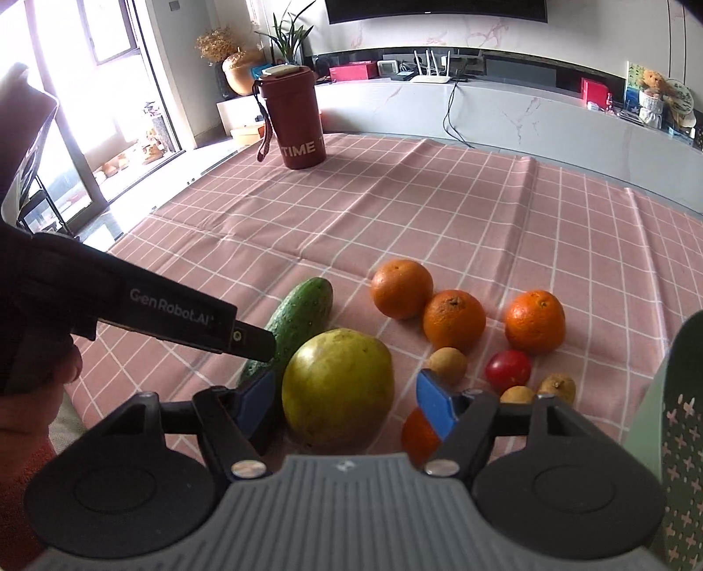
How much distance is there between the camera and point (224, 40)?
1690 millimetres

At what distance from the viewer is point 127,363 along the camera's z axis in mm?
257

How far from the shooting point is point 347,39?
1.552m

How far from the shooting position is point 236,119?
82.86 inches

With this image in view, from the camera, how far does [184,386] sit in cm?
23.1

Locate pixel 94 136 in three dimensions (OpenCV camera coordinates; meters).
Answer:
(-2.454, -1.552, 2.205)

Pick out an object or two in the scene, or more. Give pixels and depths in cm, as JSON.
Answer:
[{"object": "pear", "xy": [338, 387], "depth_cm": 15.4}]

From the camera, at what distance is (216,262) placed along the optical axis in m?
0.339

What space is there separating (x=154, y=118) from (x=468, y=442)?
10.507ft

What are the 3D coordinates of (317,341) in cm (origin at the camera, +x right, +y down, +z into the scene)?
(-1.5, 2.4, 17.4)

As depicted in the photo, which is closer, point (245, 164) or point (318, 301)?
point (318, 301)

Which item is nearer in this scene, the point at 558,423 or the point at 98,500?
the point at 98,500

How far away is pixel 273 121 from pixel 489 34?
5.010 feet

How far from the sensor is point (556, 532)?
3.5 cm

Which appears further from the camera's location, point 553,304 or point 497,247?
point 497,247

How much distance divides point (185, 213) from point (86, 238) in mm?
1815

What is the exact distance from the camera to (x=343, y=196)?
1.295 feet

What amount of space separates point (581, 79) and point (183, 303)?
1927 millimetres
